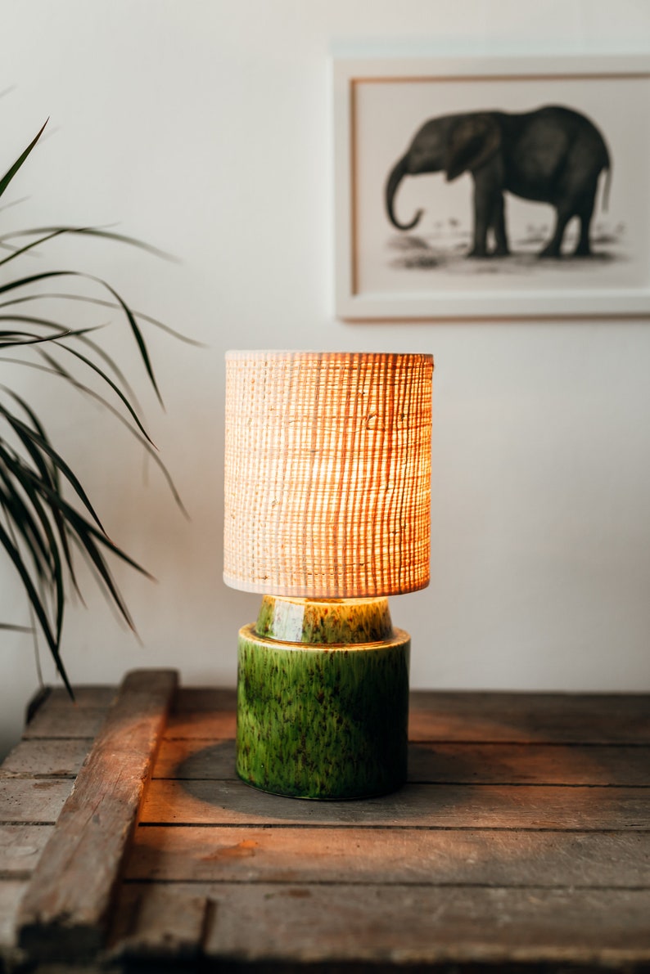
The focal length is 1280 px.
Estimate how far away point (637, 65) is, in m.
1.275
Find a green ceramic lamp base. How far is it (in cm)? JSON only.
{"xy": [322, 699], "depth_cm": 105.4}
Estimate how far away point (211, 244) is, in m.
1.312
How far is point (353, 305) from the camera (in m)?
1.300
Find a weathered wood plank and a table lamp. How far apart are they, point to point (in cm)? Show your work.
Weathered wood plank: pixel (97, 826), depth ≈ 96.3 cm
Table lamp: pixel (324, 562), depth ≈ 102.5 cm
Offset in the image plane ≈ 26.1 cm
Depth offset = 102.5 − 96.3 = 6.2 cm
Distance = √(offset in the image plane² + depth offset²) = √(26.1² + 6.2²) = 26.8 cm
